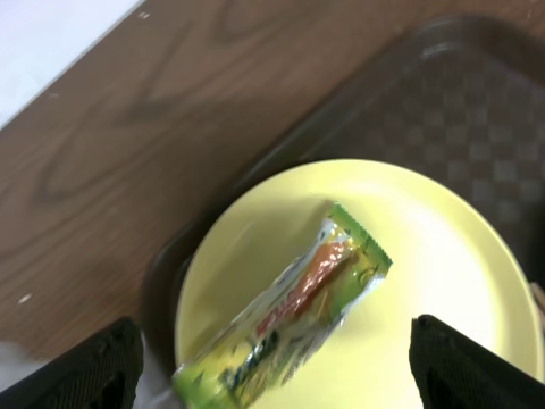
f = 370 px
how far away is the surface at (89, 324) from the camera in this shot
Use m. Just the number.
0.255

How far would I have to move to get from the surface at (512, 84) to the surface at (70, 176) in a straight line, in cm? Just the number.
33.2

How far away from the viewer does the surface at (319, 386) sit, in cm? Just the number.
20.3

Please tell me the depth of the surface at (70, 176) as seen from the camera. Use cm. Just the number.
30.5

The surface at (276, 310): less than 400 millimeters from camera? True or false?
True

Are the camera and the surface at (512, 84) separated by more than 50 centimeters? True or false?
False

